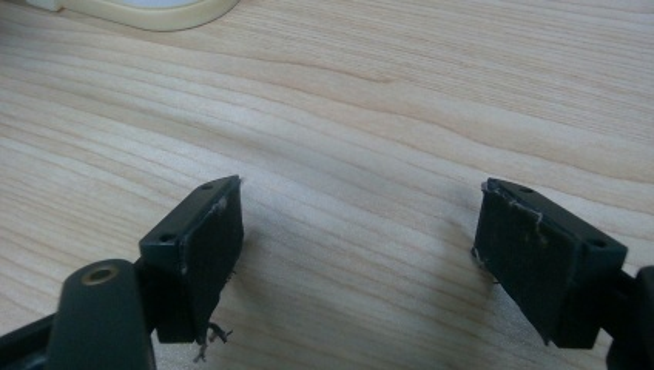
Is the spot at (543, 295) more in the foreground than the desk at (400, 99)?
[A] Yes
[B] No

A

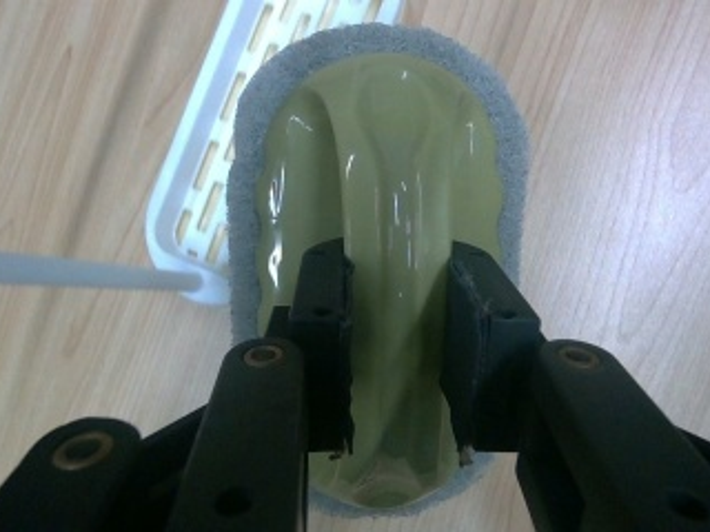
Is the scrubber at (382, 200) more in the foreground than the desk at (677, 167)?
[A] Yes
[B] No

A

